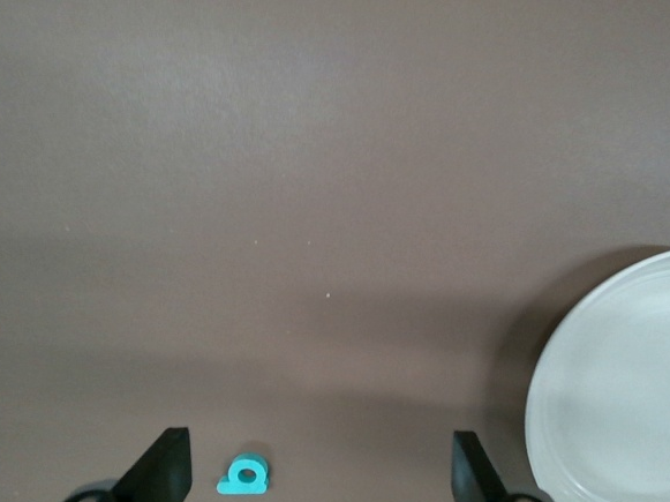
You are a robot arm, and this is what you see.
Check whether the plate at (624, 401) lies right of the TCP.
yes
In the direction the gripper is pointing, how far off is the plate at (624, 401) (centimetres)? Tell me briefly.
About 10.4 centimetres.
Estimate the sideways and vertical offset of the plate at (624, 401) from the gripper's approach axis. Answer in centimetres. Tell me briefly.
Go 17.8 centimetres to the right and 2.8 centimetres down.
